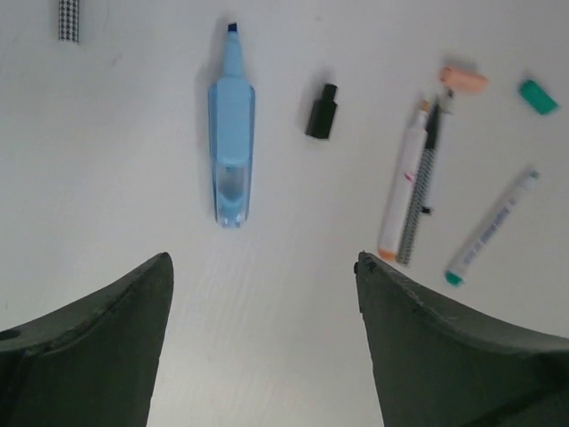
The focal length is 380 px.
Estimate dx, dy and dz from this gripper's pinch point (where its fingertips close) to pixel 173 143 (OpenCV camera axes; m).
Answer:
(-0.057, -0.059, 0.070)

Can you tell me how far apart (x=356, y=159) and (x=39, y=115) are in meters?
0.189

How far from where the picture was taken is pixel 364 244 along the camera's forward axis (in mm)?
271

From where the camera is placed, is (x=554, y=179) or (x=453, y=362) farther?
(x=554, y=179)

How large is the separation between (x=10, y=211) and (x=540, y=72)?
1.210ft

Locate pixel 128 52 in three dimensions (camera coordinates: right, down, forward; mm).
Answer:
(-85, -88, 204)

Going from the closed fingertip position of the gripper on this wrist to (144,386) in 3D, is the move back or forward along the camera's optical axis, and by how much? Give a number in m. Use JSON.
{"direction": "back", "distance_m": 0.040}

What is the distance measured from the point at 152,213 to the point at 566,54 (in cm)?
32.6

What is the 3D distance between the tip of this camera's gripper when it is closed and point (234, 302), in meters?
0.109

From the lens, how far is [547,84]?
29.8cm

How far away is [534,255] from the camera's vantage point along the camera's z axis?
1.067 ft

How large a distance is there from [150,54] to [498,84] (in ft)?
0.796

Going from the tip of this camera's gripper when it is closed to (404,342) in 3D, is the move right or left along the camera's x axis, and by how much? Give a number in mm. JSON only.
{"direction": "right", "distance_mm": 38}

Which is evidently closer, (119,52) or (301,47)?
(119,52)

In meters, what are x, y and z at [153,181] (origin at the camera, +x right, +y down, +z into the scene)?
(-0.076, -0.019, 0.219)

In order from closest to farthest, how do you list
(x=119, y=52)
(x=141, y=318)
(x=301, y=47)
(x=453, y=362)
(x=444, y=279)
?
(x=453, y=362), (x=141, y=318), (x=119, y=52), (x=301, y=47), (x=444, y=279)

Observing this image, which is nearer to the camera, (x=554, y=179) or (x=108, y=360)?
(x=108, y=360)

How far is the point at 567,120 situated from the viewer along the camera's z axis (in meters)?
0.310

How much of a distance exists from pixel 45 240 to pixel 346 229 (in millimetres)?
185

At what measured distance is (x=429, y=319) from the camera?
8.4 centimetres

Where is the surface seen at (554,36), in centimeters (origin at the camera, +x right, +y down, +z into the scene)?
(20.1, -13.3, 29.2)

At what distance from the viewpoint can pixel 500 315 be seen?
12.79 inches

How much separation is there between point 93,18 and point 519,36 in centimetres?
28.6

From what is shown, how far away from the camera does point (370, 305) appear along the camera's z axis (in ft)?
0.412

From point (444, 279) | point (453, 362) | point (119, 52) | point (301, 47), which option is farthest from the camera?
point (444, 279)

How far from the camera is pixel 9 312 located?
0.206 metres

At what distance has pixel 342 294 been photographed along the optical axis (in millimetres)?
273
